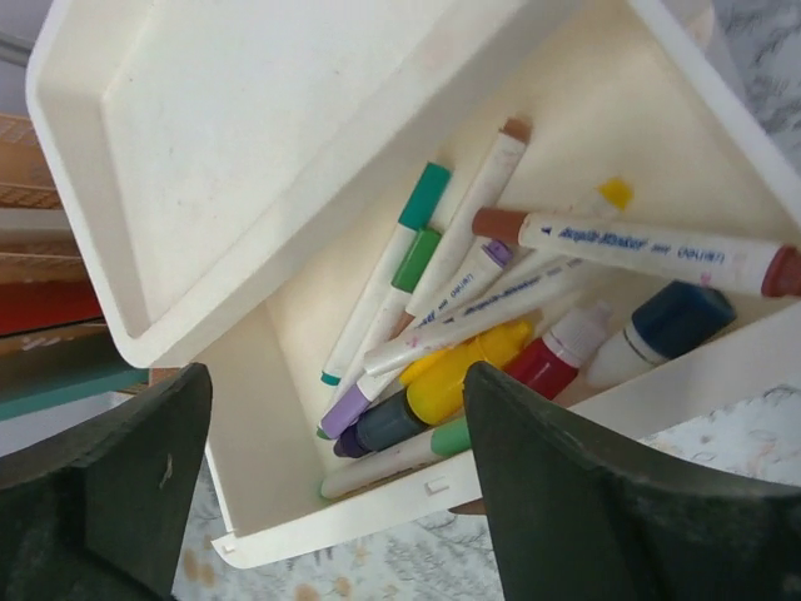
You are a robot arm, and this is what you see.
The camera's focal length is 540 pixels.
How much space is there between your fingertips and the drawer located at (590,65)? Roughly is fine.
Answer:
Approx. 6 inches.
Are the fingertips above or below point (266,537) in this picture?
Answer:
Above.
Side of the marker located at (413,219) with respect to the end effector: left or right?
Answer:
Right.
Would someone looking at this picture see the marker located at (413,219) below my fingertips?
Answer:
No.
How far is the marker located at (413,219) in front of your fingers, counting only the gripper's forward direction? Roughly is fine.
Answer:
Approx. 4 inches.
